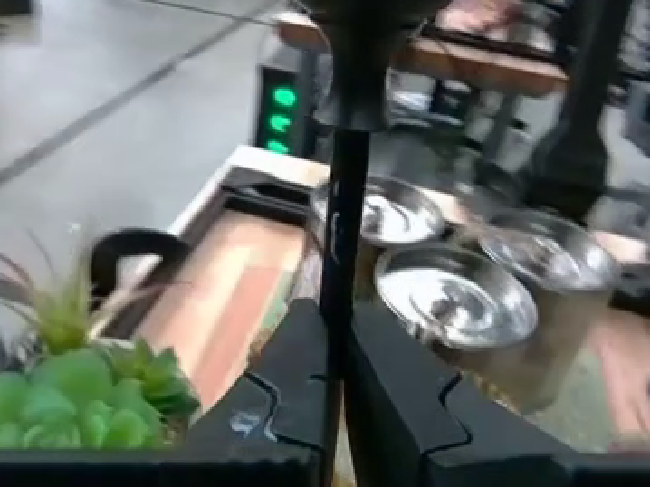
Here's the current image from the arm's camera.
So is the cup @ 453,299 further from the camera than 37 centimetres, would you say?
Answer: Nope
Kindly provide the distance between the spot at 448,120 and the spot at 134,20. Roughly is fine. Spell it out.
Answer: Two hundred seventy centimetres
In three-dimensional space, how far apart are the cup @ 453,299 and the spot at 554,165? Roughly is fine. Spell it out.
Answer: Forty-one centimetres
How much farther into the scene does the spot at 134,20 lie than the spot at 448,120? Roughly is fine. Spell it out.
Answer: One hundred forty-two centimetres
